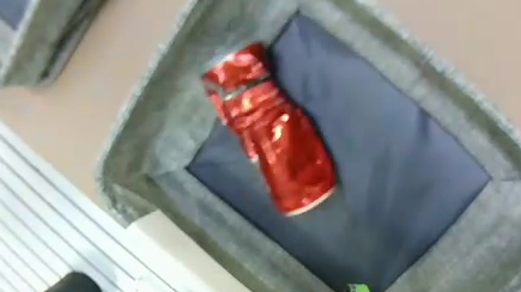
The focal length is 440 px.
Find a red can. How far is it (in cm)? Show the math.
Location: (278, 138)
Edges: (226, 56), (317, 204)
Size in the image = √((317 − 226)² + (204 − 56)²) = 174 px
True size ≈ 12.5 cm
Depth = focal length × true size / size in the image = 440 × 12.5 / 174 = 31.6 cm
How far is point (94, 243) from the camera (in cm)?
60.8
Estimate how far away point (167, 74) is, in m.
0.30
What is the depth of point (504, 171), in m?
0.28
